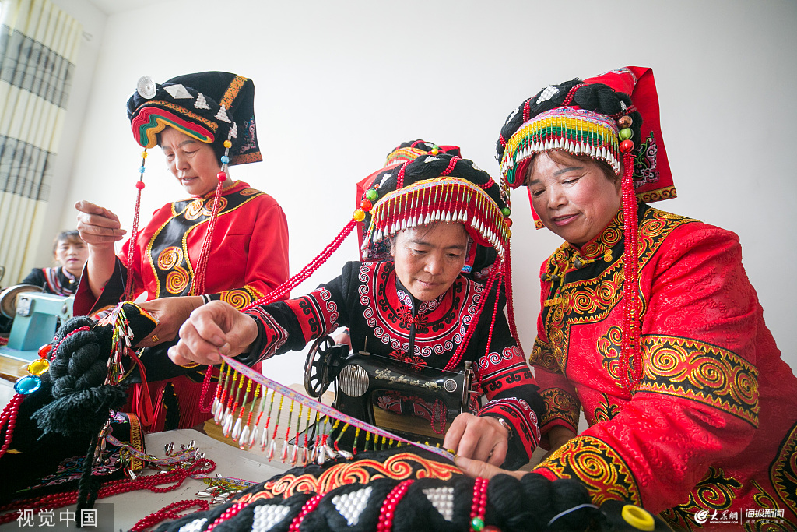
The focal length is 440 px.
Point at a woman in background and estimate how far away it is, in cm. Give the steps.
Location: (187, 231)
Opposite edges: (155, 429), (215, 72)
Size in pixels = √((215 − 155)² + (429 − 72)²) = 362 px
True size ≈ 82.6 cm
Depth = focal length × true size / size in pixels = 440 × 82.6 / 362 = 100.4 cm
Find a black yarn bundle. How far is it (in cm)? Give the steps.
Location: (580, 99)
Opposite edges: (507, 118), (630, 99)
Size in pixels = √((630 − 507)² + (118 − 99)²) = 124 px
True size ≈ 20.8 cm
Depth = focal length × true size / size in pixels = 440 × 20.8 / 124 = 73.8 cm
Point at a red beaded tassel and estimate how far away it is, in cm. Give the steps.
Location: (630, 281)
Opposite edges: (630, 153), (630, 392)
Size in pixels = 392 − 153 = 239 px
True size ≈ 37.1 cm
Depth = focal length × true size / size in pixels = 440 × 37.1 / 239 = 68.3 cm
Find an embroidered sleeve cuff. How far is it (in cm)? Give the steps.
Location: (517, 421)
Opposite edges: (496, 399), (538, 444)
Size in pixels = √((538 − 496)² + (444 − 399)²) = 62 px
True size ≈ 9.4 cm
Depth = focal length × true size / size in pixels = 440 × 9.4 / 62 = 66.7 cm
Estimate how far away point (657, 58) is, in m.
1.008
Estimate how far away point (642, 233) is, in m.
0.725
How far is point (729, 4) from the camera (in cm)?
95.5
